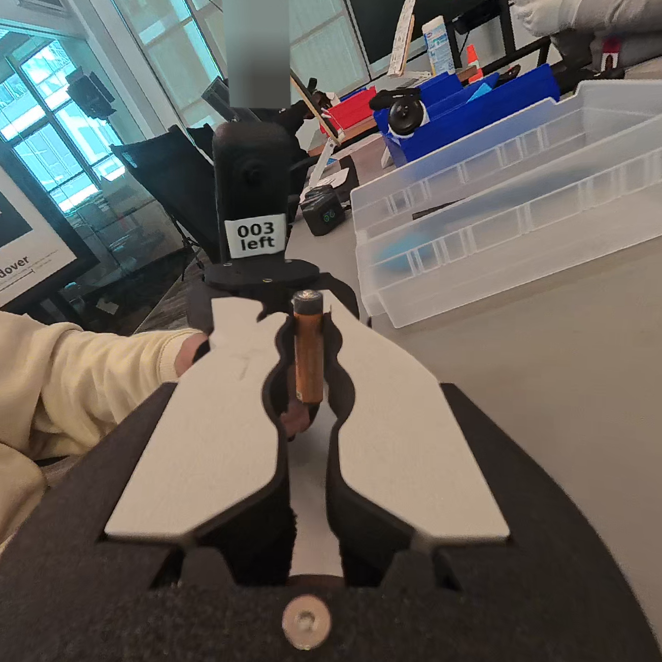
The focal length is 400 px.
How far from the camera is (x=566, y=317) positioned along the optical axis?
1.055 feet

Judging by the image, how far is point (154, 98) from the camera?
4678mm

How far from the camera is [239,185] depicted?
23.5 cm

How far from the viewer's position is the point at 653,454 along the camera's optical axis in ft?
0.693

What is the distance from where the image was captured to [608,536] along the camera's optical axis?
0.189 m

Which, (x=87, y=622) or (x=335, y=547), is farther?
(x=335, y=547)

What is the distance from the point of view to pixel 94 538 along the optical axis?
5.9 cm

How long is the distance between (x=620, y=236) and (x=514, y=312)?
0.109 m

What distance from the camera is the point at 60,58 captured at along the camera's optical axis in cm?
403.8

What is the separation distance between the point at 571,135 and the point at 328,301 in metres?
0.441

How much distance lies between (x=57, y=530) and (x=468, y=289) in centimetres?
37.2

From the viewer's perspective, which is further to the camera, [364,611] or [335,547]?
[335,547]

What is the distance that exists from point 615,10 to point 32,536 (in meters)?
1.290

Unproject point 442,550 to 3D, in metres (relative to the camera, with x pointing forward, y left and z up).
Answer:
(0.061, -0.017, -0.034)

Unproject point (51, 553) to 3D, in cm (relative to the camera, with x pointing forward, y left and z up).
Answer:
(5.6, 4.2, -3.4)

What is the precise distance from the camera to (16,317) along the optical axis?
0.415 metres

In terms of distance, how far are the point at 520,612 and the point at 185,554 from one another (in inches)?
1.92

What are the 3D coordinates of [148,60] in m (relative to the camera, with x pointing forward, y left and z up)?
(4.535, 2.075, 3.046)

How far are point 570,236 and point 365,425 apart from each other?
1.149 ft

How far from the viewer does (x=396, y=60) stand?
207.7 cm
